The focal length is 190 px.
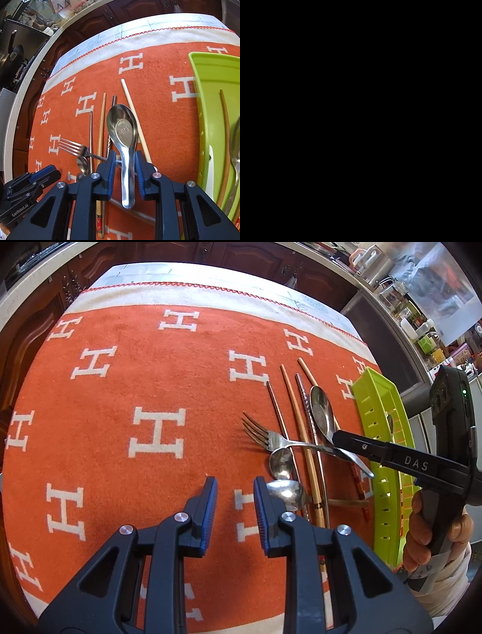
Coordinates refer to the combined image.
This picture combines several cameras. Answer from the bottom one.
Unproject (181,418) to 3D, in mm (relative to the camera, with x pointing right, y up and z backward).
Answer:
(-47, 11, -155)

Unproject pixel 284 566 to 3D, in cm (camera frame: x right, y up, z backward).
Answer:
(4.5, -12.4, -13.5)

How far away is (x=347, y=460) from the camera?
0.184 m

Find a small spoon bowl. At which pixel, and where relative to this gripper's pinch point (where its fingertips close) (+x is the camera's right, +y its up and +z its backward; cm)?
(287, 490), offset (4.6, -1.7, -2.4)

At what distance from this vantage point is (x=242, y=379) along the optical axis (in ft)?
0.621

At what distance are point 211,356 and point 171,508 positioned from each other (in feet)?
0.505

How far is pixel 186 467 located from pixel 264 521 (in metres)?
0.085

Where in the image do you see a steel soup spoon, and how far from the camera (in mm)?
[321, 413], 194 mm

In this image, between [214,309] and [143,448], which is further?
[214,309]

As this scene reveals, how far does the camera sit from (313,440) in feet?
0.608

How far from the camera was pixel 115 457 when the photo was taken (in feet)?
0.414

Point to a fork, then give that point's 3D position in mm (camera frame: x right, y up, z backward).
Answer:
(265, 435), at (27, -3, -168)

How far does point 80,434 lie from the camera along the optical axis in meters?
0.120

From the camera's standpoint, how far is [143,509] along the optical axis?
0.397ft

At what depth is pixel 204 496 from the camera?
98 mm

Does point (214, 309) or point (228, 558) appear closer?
point (228, 558)

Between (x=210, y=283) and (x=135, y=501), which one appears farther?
(x=210, y=283)

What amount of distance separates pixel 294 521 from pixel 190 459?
0.320 feet

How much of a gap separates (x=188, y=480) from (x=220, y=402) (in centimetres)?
7.6

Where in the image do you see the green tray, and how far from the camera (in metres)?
[379,410], 0.199 metres

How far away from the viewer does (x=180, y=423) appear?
0.504 feet
